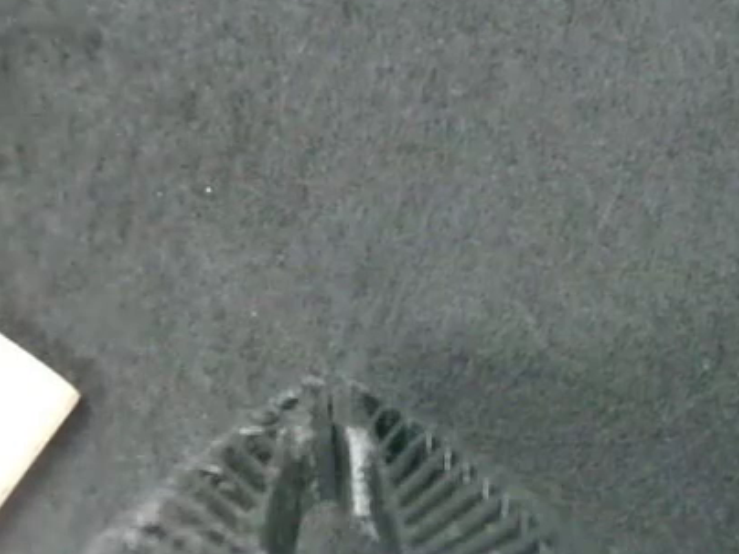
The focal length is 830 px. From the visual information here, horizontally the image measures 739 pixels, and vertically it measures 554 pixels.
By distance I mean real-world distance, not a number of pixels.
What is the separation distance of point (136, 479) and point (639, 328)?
0.301 ft

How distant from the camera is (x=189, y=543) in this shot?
9.3 centimetres

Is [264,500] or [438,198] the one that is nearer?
[264,500]

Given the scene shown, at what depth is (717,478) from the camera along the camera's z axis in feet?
0.487

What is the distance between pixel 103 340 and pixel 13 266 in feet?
0.063

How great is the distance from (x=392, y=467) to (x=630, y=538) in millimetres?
62

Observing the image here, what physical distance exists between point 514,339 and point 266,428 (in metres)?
0.052

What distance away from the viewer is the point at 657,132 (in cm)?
15.0

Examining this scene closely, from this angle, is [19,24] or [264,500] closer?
[264,500]

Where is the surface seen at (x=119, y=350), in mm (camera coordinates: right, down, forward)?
(-42, 12, 142)

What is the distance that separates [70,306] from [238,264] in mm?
29

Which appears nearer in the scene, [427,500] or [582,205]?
[427,500]

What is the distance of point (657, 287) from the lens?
0.489 feet

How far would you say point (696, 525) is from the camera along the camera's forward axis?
148 mm

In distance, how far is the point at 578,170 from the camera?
0.149 meters

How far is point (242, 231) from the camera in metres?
0.144

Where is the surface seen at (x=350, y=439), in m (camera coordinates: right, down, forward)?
(-0.003, 0.023, 0.119)

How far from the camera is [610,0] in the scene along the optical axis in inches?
5.92

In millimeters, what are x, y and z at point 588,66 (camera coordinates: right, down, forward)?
(39, -38, 150)

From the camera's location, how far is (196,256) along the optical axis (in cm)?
14.3

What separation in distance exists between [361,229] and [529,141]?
34mm
